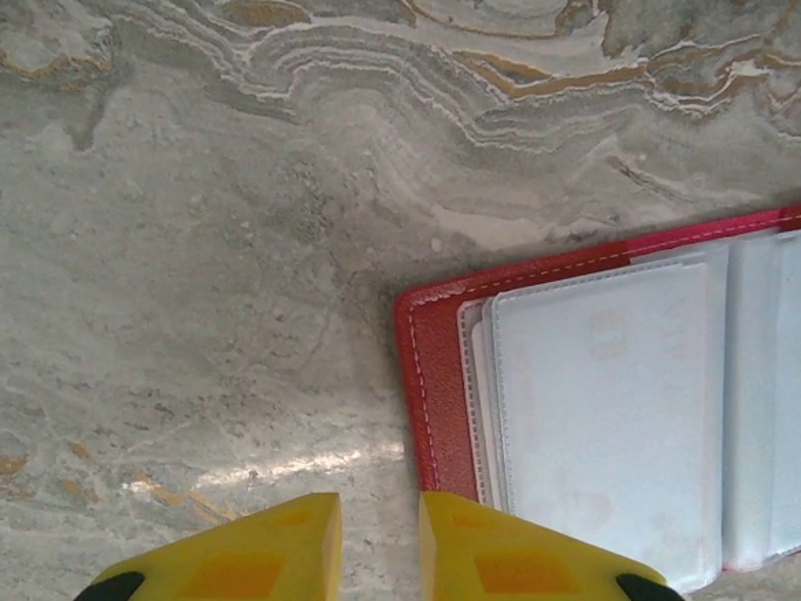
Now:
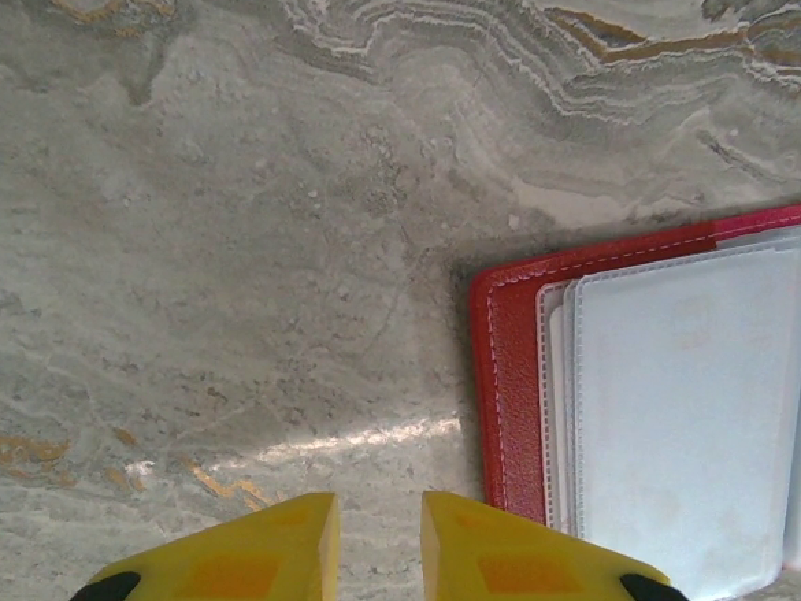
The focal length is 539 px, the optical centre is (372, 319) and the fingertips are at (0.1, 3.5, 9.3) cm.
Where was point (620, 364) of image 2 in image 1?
[541, 375]
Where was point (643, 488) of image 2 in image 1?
[574, 492]
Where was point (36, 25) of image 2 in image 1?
out of view
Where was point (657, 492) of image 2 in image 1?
[589, 495]
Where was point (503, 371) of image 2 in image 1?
[429, 383]
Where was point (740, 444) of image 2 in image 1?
[666, 448]
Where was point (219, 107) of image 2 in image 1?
[156, 150]
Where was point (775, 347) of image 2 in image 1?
[692, 355]
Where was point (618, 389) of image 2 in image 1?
[540, 398]
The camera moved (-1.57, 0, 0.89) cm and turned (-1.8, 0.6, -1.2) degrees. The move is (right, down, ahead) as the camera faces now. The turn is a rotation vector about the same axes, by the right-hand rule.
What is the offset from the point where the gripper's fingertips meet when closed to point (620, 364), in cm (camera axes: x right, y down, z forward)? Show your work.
Same point in image 1: (541, 375)
Lens distortion: small
With the camera's turn undone = (541, 375) rotated by (1.8, -0.6, 1.2) degrees = (533, 361)
Disparity in x = 533 - 620 = -87 px
Pixels from centre = 533 - 372 = 161 px
Depth = (focal length * move right - pixels from centre * move ahead) / disparity = (539 * (-1.57) - 161 * 0.89) / (-87) = (-846.23 - 143.29) / (-87) = -989.52 / (-87) = 11.4 cm
Right of the camera = (x - centre x) * depth / focal length = (620 - 372) * 11.4 / 539 = 5.2 cm
Down from the camera = (y - centre y) * depth / focal length = (364 - 319) * 11.4 / 539 = 1.0 cm
From the fingertips = (right, down, depth) - fingertips = (5.2, 1.0, 11.4) - (0.1, 3.5, 9.3) = (5.1, -2.5, 2.1) cm
Would closing now pinch that exact spot? no
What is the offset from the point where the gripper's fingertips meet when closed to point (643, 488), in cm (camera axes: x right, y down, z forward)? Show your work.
Same point in image 1: (574, 492)
Lens distortion: small
With the camera's turn undone = (574, 492) rotated by (1.8, -0.6, 1.2) degrees = (562, 477)
Disparity in x = 562 - 643 = -81 px
Pixels from centre = 562 - 372 = 190 px
Depth = (focal length * move right - pixels from centre * move ahead) / disparity = (539 * (-1.57) - 190 * 0.89) / (-81) = (-846.23 - 169.1) / (-81) = -1015.33 / (-81) = 12.5 cm
Right of the camera = (x - centre x) * depth / focal length = (643 - 372) * 12.5 / 539 = 6.3 cm
Down from the camera = (y - centre y) * depth / focal length = (488 - 319) * 12.5 / 539 = 3.9 cm
From the fingertips = (right, down, depth) - fingertips = (6.3, 3.9, 12.5) - (0.1, 3.5, 9.3) = (6.2, 0.4, 3.2) cm
Would closing now pinch that exact spot? no
